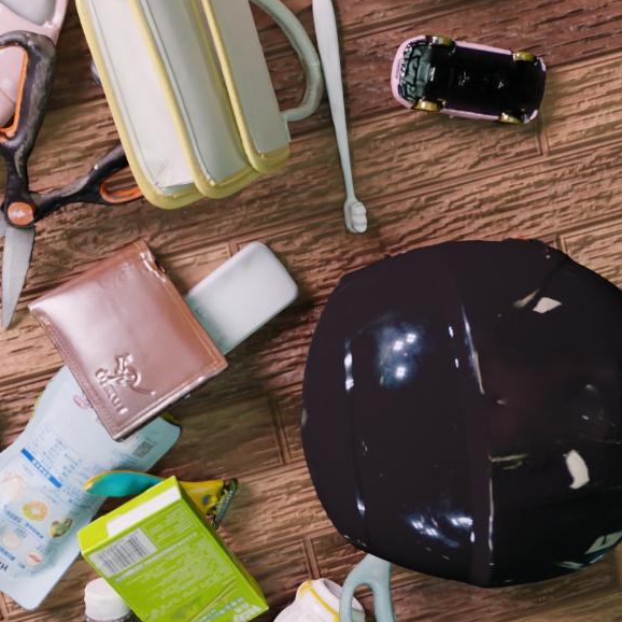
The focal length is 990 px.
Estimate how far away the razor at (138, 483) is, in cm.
74.6
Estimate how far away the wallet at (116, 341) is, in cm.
71.3
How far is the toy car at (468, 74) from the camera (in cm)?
72.3
